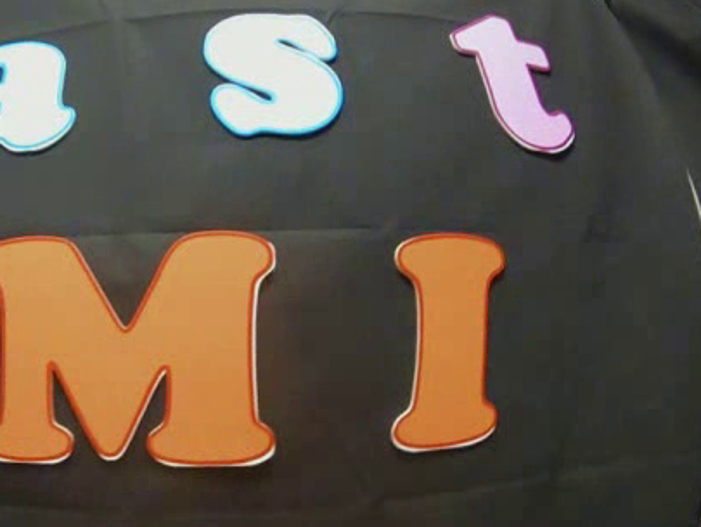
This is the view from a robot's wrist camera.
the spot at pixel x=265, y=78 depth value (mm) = 771
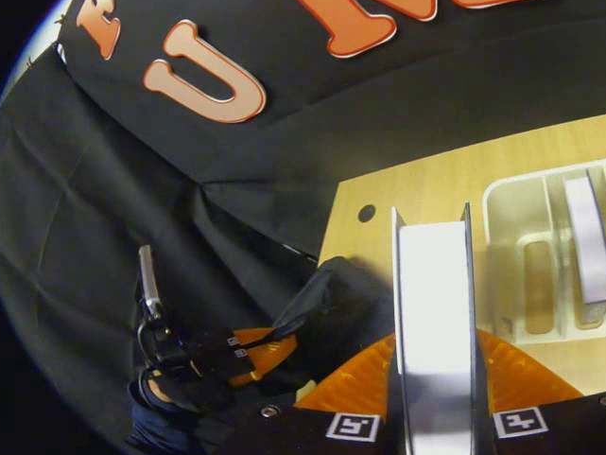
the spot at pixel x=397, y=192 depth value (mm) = 706
